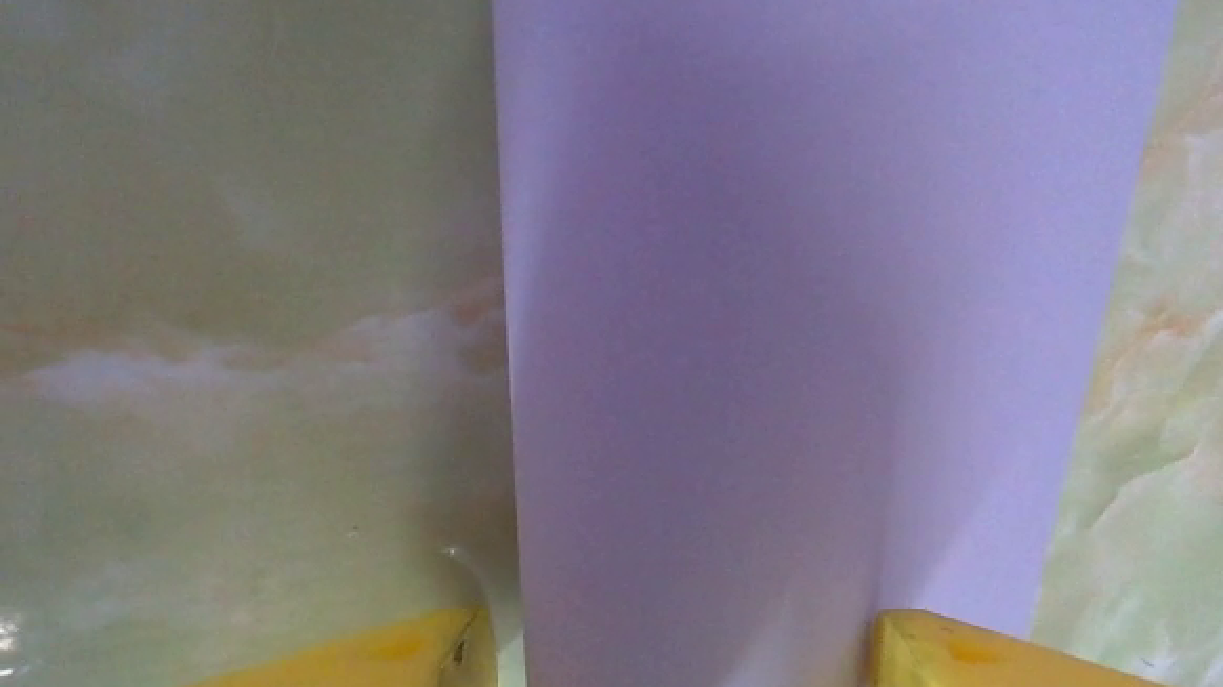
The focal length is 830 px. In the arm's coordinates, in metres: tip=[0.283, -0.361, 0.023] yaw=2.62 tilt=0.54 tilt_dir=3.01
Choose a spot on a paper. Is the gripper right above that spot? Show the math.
Paper: at (828, 89)
Spot straight below the gripper: (682, 597)
Error right in the image ≈ 0.020 m
Error up in the image ≈ 0.056 m
Image right, in the arm's axes = (cos(yaw), sin(yaw)) = (cos(2.62), sin(2.62)) = (-0.867, 0.498)
Image up, in the arm's axes = (-sin(yaw), cos(yaw)) = (-0.498, -0.867)
Move = error right · image right + error up · image up = 0.020 · (-0.867, 0.498) + 0.056 · (-0.498, -0.867) = (-0.045, -0.039) m
New position = tip + move = (0.283, -0.361) + (-0.045, -0.039) = (0.238, -0.400) m
Distance to move = √((-0.045)² + (-0.039)²) = 0.060 m
Lined up (within 0.02 m)? 0.060 ≥ 0.02, so no
